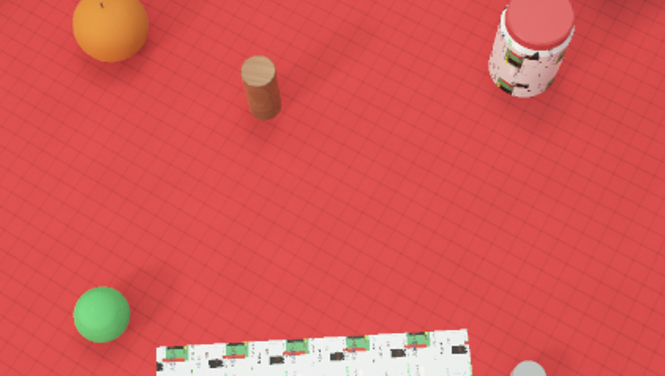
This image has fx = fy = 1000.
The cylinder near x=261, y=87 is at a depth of 959 mm.
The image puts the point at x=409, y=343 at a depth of 954 mm.
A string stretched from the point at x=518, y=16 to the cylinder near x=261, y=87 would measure 252 mm.
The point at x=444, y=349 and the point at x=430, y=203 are 146 mm apart.
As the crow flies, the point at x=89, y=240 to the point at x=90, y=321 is 106 mm.
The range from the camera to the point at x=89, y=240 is 995 mm.
